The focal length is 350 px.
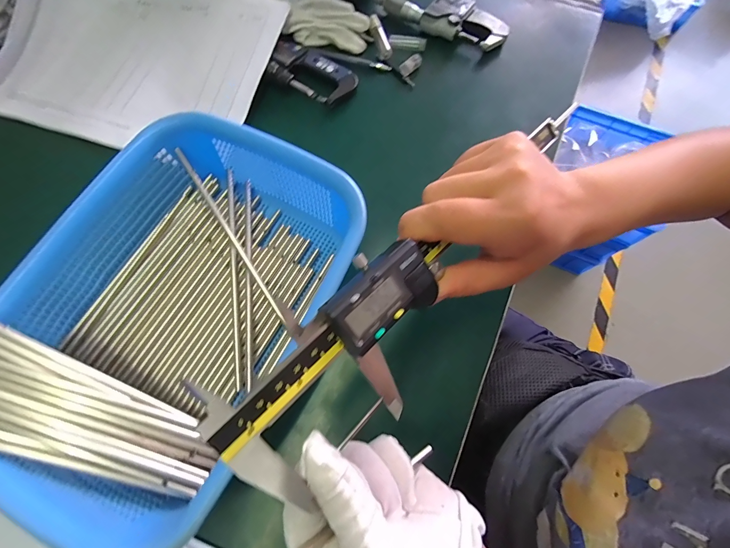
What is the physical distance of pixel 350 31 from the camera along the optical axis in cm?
39.9

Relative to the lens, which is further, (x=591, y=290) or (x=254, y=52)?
(x=591, y=290)

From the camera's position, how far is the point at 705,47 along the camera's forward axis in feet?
4.511

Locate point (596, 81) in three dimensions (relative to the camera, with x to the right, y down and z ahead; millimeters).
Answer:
(922, -767, 1394)

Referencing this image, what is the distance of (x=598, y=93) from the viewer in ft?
4.693

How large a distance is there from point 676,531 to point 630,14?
1.758 meters

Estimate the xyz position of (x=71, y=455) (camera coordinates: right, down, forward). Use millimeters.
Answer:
(-195, 121, 233)

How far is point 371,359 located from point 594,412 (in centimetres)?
26.7

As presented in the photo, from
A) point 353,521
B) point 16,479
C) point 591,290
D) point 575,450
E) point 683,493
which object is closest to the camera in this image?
point 353,521

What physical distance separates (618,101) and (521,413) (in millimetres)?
1619

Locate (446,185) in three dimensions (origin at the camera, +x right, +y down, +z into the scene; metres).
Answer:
(0.044, -0.047, 0.189)

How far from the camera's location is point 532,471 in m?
0.319

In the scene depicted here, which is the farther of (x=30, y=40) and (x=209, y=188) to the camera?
(x=30, y=40)

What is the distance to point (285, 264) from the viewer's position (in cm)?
31.5

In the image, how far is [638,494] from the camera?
198 mm

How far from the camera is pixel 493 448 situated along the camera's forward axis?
0.363m

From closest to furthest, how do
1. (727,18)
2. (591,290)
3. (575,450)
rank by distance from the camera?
(575,450) < (591,290) < (727,18)

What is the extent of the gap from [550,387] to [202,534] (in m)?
0.342

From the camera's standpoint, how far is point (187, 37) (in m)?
0.395

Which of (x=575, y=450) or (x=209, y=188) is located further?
(x=209, y=188)

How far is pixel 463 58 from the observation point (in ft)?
1.324

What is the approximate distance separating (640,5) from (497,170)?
1669 millimetres

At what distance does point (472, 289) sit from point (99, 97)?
448 mm
